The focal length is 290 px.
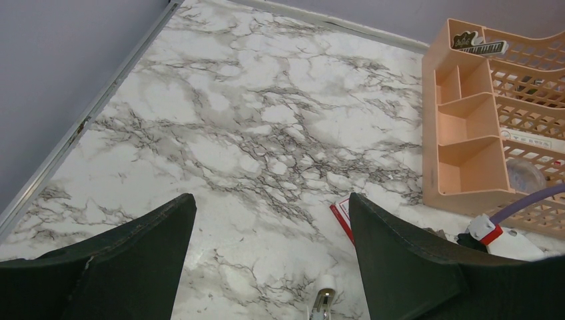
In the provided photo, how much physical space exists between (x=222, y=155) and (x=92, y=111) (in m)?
0.230

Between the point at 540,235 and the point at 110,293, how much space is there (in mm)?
552

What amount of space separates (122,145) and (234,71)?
22.0cm

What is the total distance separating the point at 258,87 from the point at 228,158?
146 millimetres

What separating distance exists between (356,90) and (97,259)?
1.660 feet

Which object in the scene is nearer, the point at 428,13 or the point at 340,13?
the point at 428,13

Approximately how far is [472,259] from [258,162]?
0.375 meters

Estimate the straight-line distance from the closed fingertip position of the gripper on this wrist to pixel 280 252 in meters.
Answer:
0.244

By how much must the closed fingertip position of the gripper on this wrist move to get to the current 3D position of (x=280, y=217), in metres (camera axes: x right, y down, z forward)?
(0.001, 0.054, 0.246)

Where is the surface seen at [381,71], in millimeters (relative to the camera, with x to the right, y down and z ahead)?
(184, -177, 549)

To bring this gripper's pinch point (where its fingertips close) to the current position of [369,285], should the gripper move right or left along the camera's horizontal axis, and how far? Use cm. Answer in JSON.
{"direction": "right", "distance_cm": 4.1}

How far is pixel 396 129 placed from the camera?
0.486m

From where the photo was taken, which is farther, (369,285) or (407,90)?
(407,90)

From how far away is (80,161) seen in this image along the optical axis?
0.402 meters

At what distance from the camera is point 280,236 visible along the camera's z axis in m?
0.383

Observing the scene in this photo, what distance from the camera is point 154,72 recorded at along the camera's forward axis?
491 mm

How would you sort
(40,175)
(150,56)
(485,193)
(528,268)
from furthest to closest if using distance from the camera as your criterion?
(150,56) > (40,175) > (485,193) > (528,268)

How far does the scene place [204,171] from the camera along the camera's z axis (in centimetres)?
41.5

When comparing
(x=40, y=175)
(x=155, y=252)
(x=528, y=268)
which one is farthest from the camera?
(x=40, y=175)

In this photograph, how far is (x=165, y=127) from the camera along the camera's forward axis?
0.441 metres

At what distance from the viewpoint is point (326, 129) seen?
47.1 centimetres

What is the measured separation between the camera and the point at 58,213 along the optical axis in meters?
0.367

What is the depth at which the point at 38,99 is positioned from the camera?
403mm

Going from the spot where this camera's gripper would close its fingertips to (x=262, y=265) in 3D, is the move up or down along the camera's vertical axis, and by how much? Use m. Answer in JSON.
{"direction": "down", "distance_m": 0.110}

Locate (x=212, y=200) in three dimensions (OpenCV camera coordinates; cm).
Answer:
(-9.9, 5.0, 39.6)

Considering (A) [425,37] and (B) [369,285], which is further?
(A) [425,37]

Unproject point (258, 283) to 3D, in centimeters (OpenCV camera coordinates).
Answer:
(-3.2, 14.7, 35.3)
